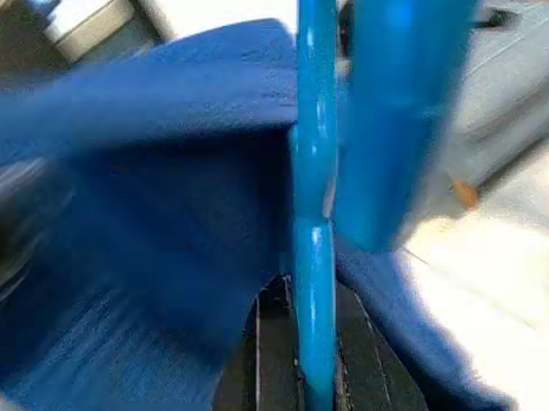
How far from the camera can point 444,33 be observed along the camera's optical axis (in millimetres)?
66

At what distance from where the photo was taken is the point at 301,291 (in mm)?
73

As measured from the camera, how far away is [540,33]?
2.951 ft

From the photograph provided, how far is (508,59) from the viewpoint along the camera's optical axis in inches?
35.15

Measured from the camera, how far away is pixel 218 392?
0.074 m

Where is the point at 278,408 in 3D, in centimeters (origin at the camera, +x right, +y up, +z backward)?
(0.1, -2.9, -6.7)

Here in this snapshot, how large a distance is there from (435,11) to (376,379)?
5.4cm

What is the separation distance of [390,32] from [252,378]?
2.17 inches

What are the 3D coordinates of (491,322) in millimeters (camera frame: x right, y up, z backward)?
(413, -222, -912)

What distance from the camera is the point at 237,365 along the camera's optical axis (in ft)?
0.255

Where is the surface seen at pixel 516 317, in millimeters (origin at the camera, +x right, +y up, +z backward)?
(453, -210, -900)

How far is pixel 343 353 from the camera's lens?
7.9 cm

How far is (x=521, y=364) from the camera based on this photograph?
858mm

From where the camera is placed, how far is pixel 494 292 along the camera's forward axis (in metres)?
0.939
